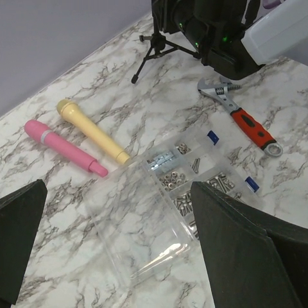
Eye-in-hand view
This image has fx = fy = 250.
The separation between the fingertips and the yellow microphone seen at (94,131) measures 418 mm.
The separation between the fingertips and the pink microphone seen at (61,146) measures 423 mm.
